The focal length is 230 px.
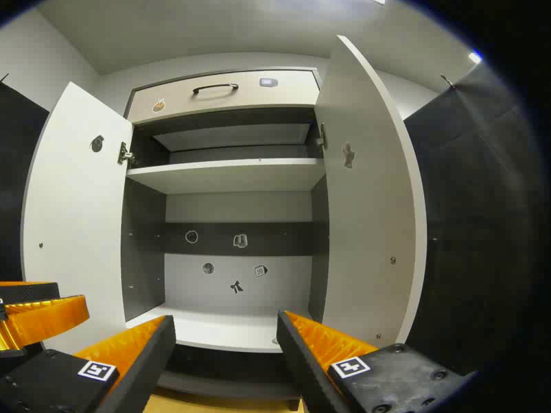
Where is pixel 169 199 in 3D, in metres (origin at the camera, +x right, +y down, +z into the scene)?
(-0.378, -0.030, 0.713)

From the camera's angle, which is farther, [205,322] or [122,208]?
[205,322]

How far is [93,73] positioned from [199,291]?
2.47 meters

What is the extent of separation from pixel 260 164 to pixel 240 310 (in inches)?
20.54

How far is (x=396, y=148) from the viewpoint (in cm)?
19.9

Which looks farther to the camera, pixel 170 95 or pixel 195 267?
pixel 195 267

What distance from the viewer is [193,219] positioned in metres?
0.70

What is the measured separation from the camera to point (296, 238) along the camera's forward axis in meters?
0.70

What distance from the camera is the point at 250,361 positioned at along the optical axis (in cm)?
51.1

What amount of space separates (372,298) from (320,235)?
35.6cm

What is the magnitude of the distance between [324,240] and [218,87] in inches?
20.58

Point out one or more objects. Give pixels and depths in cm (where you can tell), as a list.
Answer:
- back panel (234, 267): 67.6 cm
- yellow floor (254, 405)

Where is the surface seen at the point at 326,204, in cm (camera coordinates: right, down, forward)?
(12.9, -0.8, 53.3)

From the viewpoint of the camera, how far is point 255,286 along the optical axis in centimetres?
66.4

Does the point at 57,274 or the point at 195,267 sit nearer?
the point at 57,274

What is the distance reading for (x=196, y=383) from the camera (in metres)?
0.36

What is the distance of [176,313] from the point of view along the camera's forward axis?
0.54 m

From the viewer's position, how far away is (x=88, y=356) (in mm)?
50
